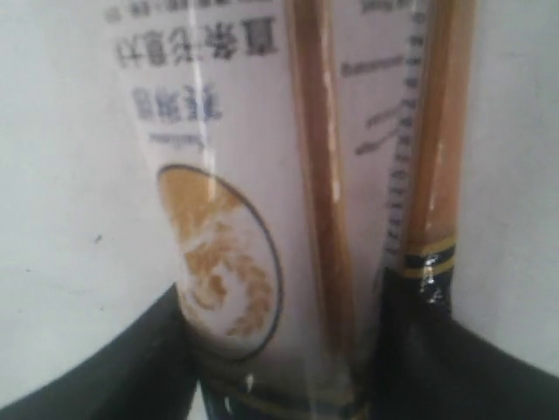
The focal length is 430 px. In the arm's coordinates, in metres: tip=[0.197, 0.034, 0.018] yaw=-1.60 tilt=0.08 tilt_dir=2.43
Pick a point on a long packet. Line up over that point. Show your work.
Long packet: at (265, 104)
Spot straight below the gripper: (283, 312)
Offset right in the picture: about -0.005 m
Offset up in the picture: about 0.064 m
Picture right, in the arm's axes = (cos(yaw), sin(yaw)) = (cos(-1.60), sin(-1.60)) = (-0.029, -1.000)
Picture up, in the arm's axes = (-sin(yaw), cos(yaw)) = (1.000, -0.029)
Move = offset right * picture right + offset up * picture up = -0.005 * (-0.029, -1.000) + 0.064 * (1.000, -0.029) = (0.064, 0.003) m
Target = tip + move = (0.197, 0.034) + (0.064, 0.003) = (0.261, 0.037) m
Length of the move = sqrt(0.064^2 + 0.003^2) = 0.064 m
Lined up already (within 0.02 m)? 0.064 >= 0.02, so no
